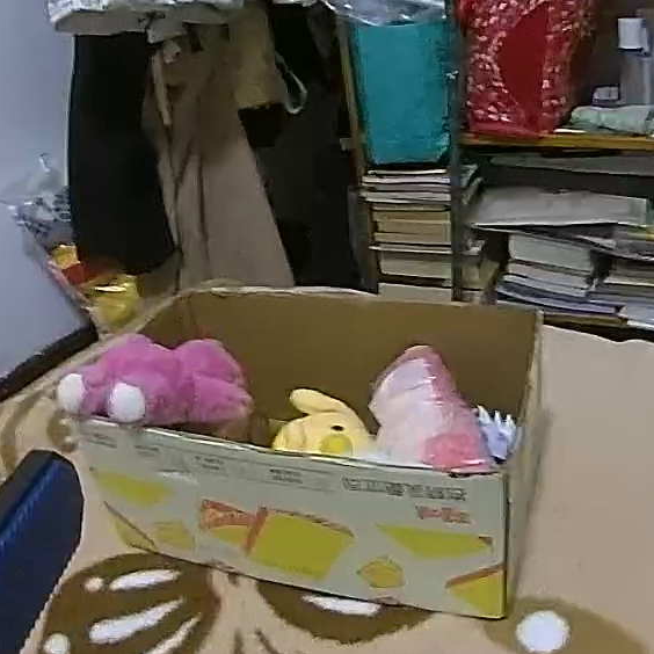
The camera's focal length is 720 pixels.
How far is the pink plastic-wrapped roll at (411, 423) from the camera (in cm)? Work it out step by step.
Real size ≈ 5.2 cm
Opposite edges: (377, 436), (465, 403)
Size in the image = √((465 − 377)² + (436 − 403)²) = 94 px
Distance = focal length × real size ÷ size in the image = 720 × 5.2 ÷ 94 = 39.8 cm
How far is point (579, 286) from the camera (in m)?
1.23
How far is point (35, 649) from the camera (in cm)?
33.0
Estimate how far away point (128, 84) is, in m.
1.16
